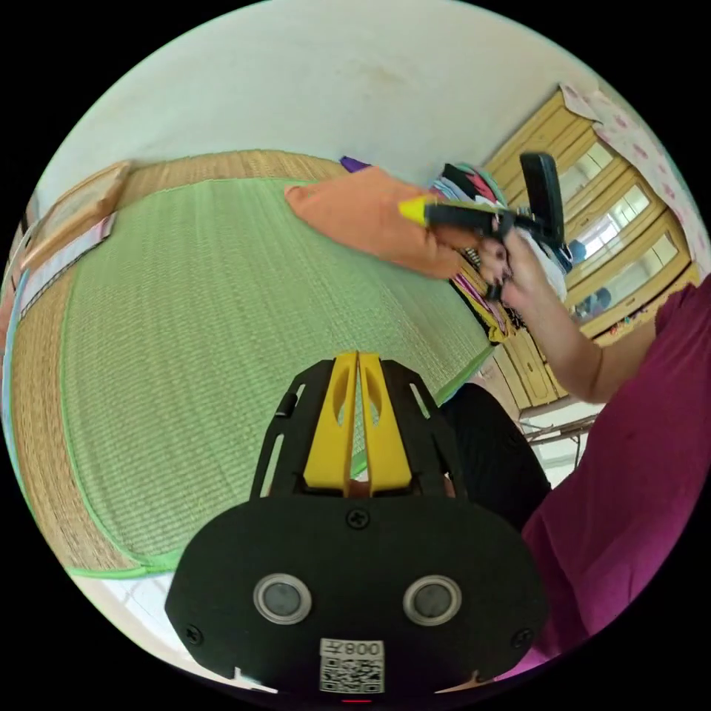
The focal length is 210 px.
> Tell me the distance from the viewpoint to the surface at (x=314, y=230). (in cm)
Estimated at 45.8 centimetres.
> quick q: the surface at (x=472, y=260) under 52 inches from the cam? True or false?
True.
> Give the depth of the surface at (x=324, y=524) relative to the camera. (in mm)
I'd say 46 millimetres.
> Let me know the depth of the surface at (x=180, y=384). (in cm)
I'd say 22.0 centimetres.
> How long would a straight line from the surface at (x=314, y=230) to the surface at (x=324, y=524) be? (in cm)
roughly 56.5 centimetres
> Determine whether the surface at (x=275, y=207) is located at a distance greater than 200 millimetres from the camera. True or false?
True.
